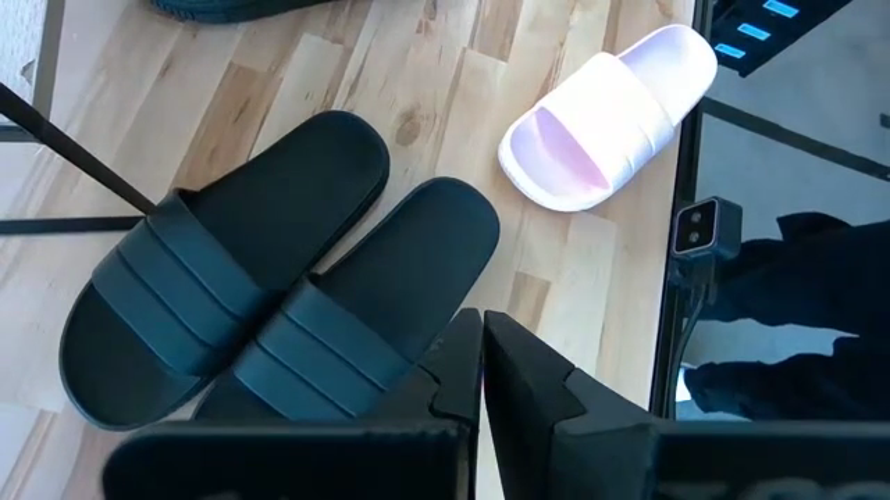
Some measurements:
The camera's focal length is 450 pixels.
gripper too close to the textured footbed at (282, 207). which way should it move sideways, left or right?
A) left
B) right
B
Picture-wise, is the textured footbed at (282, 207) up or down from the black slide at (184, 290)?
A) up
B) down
A
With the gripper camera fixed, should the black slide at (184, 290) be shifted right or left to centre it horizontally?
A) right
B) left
A
